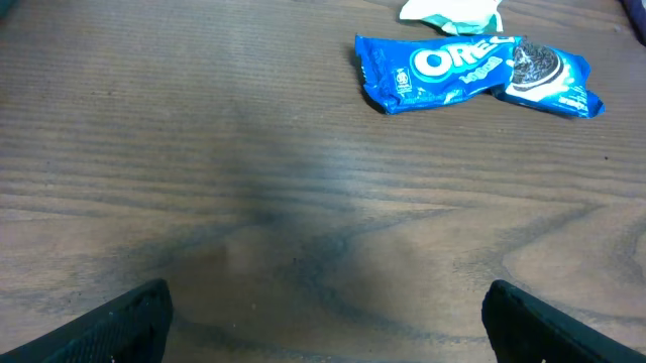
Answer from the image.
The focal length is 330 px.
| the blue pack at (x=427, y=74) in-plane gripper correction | 68 mm right / 41 mm up |
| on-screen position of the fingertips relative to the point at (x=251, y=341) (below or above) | above |
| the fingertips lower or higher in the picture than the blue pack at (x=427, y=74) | lower |
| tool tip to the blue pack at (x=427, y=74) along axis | 156 mm |
